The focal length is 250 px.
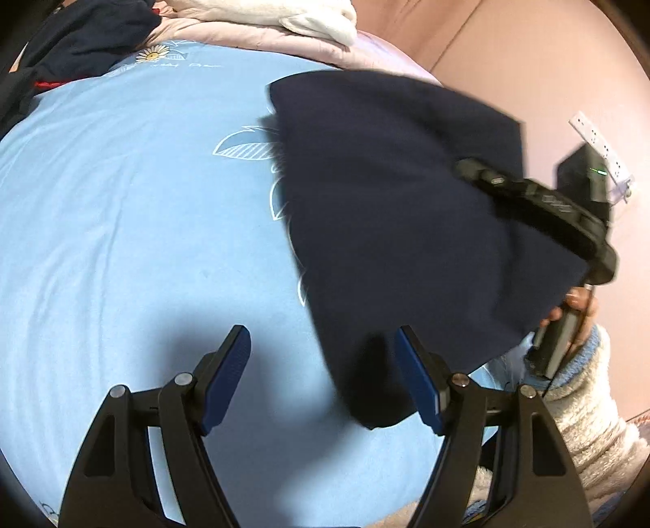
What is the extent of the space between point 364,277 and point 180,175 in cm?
16.1

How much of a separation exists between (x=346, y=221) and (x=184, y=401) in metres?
0.132

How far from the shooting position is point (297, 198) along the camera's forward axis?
16.9 centimetres

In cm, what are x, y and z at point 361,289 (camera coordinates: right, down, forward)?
(2.2, 1.3, 14.2)

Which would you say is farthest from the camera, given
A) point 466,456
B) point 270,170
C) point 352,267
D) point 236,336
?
point 270,170

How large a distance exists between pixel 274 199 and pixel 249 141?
0.266 feet

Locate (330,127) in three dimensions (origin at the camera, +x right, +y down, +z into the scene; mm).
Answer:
(6, -108, 173)

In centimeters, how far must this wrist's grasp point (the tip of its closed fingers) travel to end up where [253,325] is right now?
4.2

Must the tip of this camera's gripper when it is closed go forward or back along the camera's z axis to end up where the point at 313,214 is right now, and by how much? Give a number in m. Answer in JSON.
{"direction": "forward", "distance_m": 0.032}

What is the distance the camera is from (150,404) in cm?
6.1

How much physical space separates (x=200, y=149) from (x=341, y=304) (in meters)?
0.181

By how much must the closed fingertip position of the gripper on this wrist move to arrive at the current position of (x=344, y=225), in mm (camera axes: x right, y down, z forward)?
(14, -61, 25)

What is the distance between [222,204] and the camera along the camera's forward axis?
0.169 metres

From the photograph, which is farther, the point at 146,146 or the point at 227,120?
the point at 227,120

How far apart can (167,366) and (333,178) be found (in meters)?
0.159

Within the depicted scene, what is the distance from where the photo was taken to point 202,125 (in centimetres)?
20.5

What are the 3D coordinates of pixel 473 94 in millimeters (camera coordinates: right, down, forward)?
(793, -910, 902)

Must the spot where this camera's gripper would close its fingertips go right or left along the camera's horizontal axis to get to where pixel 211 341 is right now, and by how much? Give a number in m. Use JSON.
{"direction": "left", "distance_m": 0.063}

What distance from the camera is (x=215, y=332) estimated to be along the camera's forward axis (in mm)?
130

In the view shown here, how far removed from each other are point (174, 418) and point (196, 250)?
4.38 inches

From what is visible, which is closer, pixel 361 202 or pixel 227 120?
pixel 361 202

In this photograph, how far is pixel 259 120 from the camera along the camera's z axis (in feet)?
0.784

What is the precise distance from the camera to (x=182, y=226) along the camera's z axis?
0.486 ft

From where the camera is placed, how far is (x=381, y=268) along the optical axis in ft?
0.473

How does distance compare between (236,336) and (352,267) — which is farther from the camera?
(352,267)

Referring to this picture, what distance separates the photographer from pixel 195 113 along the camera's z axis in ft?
0.692

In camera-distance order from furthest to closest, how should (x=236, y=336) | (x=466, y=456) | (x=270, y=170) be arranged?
(x=270, y=170) > (x=236, y=336) > (x=466, y=456)
